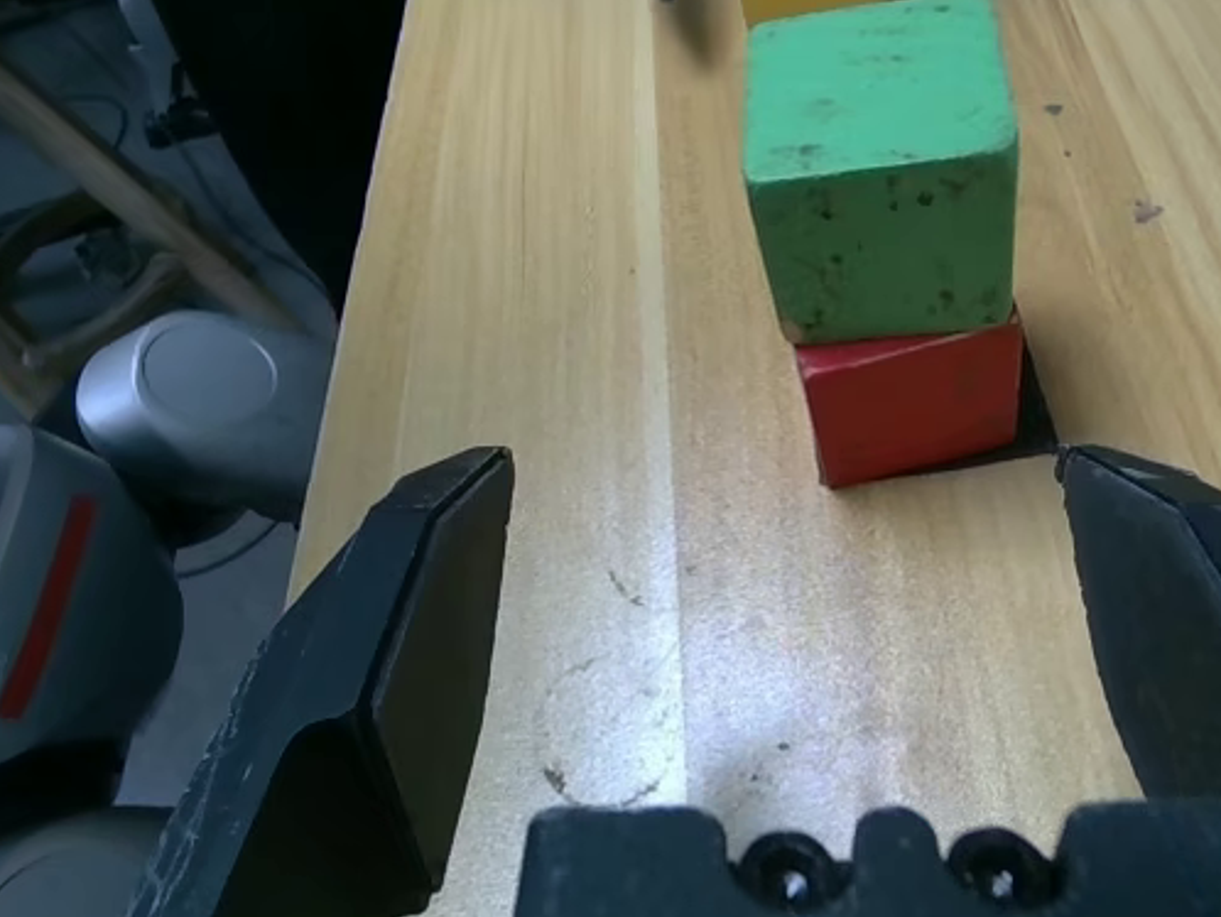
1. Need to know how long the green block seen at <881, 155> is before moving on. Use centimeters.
5.4 cm
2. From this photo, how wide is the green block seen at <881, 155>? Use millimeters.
39 mm
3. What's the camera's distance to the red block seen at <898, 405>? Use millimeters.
181 mm
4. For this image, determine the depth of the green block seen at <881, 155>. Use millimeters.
140 mm
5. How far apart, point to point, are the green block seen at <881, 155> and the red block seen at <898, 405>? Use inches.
2.2 in
